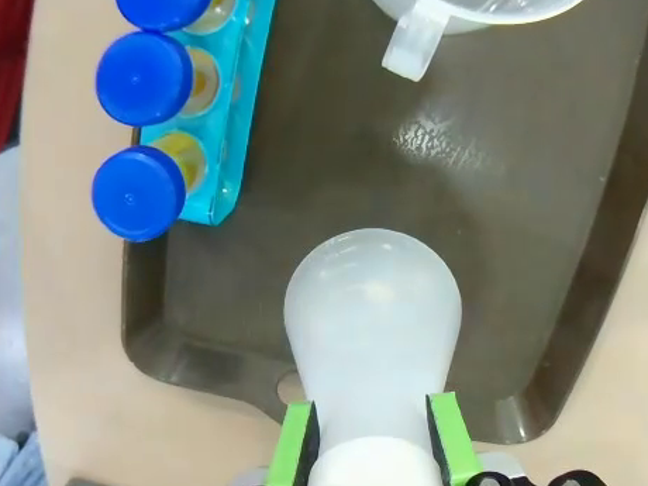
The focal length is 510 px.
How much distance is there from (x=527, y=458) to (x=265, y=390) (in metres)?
0.213

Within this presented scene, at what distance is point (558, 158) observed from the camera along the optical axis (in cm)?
27.4

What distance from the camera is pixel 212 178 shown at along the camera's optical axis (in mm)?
232

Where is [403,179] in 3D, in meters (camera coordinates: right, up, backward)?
(0.044, 0.036, -0.284)

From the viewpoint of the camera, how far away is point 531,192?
281mm

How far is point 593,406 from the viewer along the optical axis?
0.335m

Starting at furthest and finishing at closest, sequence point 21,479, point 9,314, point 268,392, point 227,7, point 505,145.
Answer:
1. point 9,314
2. point 21,479
3. point 268,392
4. point 505,145
5. point 227,7

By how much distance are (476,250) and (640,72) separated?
0.492 feet

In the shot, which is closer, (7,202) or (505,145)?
(505,145)

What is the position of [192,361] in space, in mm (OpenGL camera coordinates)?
(-86, -76, -318)

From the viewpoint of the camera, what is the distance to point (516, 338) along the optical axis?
314 millimetres

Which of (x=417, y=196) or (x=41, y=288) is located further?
(x=41, y=288)

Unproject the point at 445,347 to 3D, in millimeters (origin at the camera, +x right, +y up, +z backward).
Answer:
(46, -39, -187)

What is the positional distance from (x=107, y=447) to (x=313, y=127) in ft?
0.981

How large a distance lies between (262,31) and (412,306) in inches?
6.29

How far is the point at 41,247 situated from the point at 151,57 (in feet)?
0.693

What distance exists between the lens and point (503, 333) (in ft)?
1.026

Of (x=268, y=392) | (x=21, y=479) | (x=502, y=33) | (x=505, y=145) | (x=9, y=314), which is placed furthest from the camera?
(x=9, y=314)

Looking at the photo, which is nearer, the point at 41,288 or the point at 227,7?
the point at 227,7

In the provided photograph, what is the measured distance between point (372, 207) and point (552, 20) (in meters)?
0.151

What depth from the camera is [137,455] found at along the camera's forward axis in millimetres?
369

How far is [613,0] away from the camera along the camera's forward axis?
0.241 m

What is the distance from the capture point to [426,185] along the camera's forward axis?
284mm
